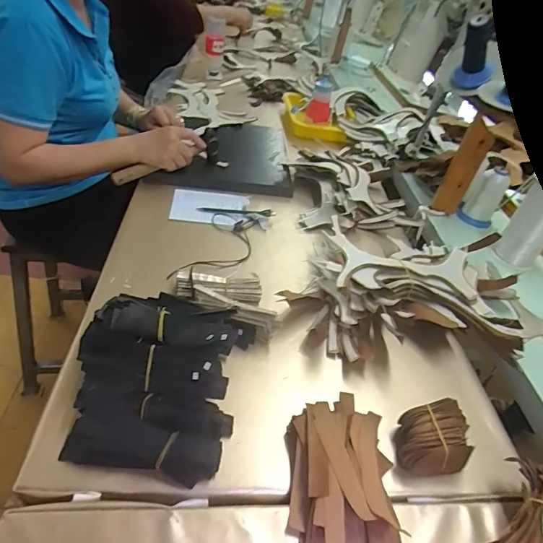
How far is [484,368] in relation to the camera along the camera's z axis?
1.820 feet

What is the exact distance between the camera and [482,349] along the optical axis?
0.562m

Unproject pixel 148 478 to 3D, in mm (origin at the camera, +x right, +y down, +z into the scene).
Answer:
(-119, 200, 400)

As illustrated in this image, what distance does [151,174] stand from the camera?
77.0 cm

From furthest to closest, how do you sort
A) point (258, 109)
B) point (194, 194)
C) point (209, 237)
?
point (258, 109) > point (194, 194) > point (209, 237)

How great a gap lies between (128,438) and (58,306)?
1.075m

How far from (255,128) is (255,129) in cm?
1.2

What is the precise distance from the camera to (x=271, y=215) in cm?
75.8

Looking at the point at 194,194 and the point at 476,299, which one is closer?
the point at 476,299

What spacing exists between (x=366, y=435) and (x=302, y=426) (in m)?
0.067

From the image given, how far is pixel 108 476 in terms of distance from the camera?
0.394 meters

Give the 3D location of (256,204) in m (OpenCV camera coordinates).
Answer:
(-0.028, -0.128, 0.792)

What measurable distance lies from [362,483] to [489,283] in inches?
14.93

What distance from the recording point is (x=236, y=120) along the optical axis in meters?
1.051

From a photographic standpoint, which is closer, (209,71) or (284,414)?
(284,414)

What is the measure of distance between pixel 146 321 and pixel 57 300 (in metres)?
1.018

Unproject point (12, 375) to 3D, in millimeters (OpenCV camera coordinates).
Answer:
(-742, 297, 1185)

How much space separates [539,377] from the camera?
1.803 ft

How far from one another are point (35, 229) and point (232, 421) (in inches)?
25.38

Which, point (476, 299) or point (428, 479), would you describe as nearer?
point (428, 479)

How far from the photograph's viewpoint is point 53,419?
414mm

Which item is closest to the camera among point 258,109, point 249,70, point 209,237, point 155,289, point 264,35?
point 155,289

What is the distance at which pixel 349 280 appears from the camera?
0.578m
